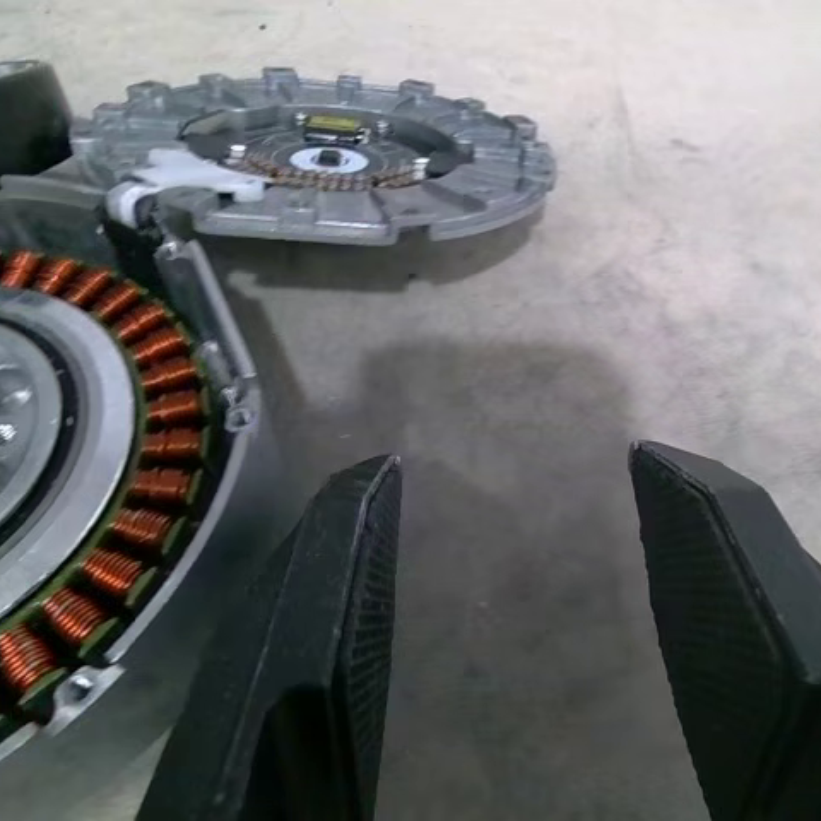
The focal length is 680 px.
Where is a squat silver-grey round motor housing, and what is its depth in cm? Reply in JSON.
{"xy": [279, 154], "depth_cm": 14.1}
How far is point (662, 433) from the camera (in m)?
0.122
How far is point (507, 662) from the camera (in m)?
0.096
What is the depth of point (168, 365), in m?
0.098
